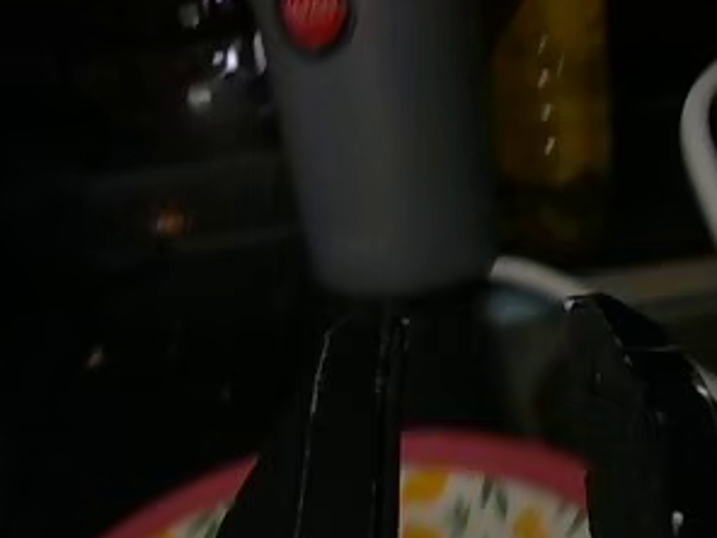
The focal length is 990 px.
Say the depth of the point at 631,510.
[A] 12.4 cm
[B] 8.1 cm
[B]
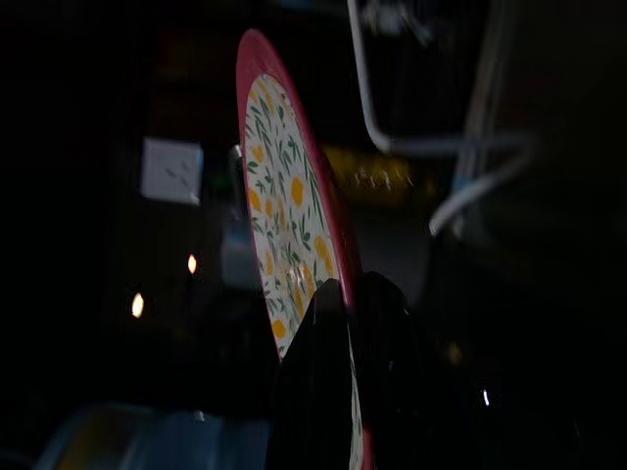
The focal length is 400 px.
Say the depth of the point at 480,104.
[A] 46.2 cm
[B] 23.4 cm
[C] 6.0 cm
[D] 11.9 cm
[A]
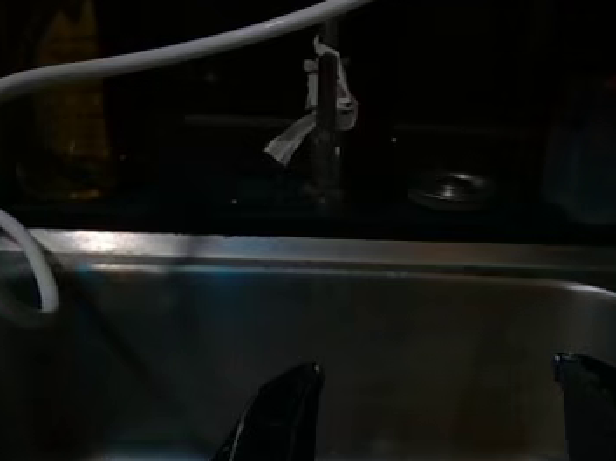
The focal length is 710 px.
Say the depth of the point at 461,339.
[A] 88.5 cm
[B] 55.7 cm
[B]
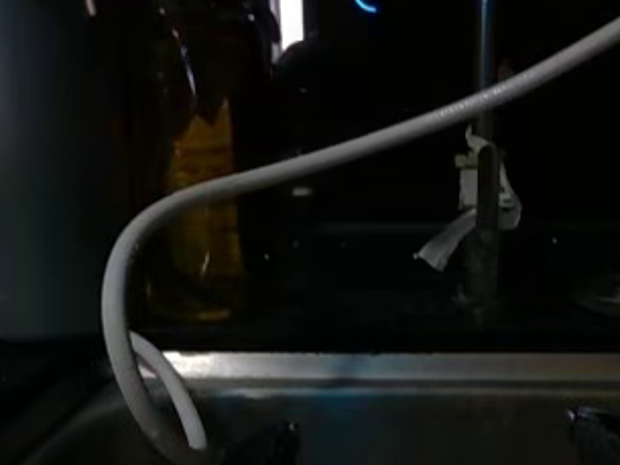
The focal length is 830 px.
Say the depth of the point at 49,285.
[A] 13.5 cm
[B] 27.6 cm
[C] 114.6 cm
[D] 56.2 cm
[D]
